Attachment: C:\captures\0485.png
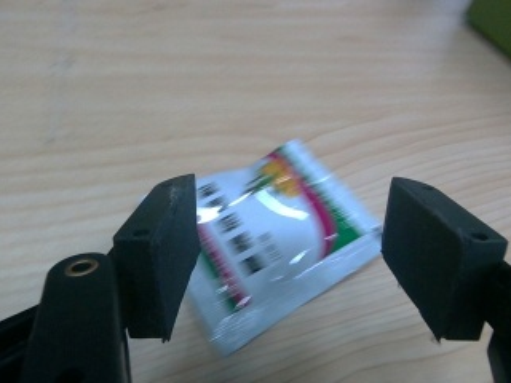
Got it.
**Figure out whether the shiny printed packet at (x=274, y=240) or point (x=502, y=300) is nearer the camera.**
Point (x=502, y=300)

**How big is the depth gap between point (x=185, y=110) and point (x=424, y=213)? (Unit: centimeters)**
About 10.6 cm

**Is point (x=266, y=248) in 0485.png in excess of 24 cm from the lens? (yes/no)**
No

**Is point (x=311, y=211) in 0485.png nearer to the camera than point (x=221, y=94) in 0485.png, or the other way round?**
Point (x=311, y=211) in 0485.png

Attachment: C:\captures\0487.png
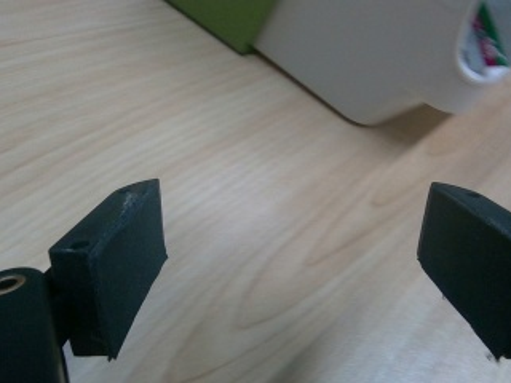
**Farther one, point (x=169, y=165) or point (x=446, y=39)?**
Point (x=169, y=165)

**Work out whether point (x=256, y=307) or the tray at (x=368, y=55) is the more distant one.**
The tray at (x=368, y=55)

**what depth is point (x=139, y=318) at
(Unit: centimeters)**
About 12.3 cm

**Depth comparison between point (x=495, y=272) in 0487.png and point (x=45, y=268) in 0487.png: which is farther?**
Point (x=45, y=268) in 0487.png

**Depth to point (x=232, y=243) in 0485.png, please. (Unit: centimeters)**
About 14.0 cm

